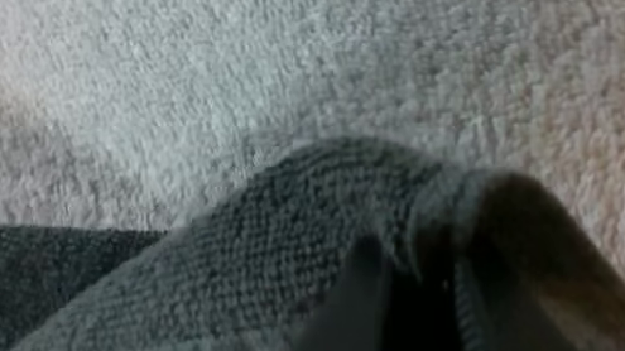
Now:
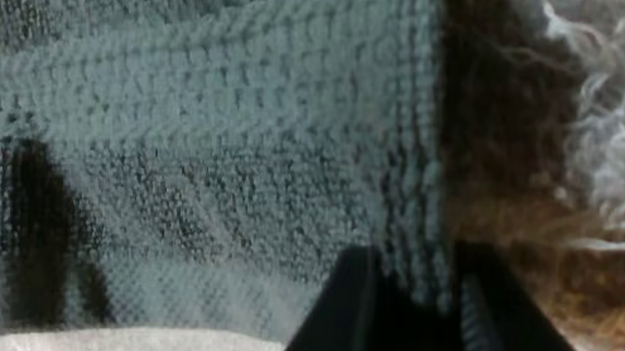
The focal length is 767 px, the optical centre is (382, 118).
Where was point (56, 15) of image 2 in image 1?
out of view
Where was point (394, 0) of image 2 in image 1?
out of view
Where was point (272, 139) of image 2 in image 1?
out of view
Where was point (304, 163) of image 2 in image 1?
out of view
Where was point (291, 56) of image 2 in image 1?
out of view
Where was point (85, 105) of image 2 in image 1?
out of view
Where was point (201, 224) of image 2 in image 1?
out of view
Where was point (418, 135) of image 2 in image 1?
out of view
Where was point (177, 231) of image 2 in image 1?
out of view
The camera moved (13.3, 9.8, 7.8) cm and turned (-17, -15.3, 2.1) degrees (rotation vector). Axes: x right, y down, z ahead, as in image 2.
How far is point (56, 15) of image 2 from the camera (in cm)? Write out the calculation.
Same point in image 1: out of view, so can't triangulate
Depth ≈ 17.1 cm
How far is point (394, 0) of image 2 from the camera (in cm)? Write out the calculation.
Same point in image 1: out of view, so can't triangulate
Depth ≈ 10.9 cm
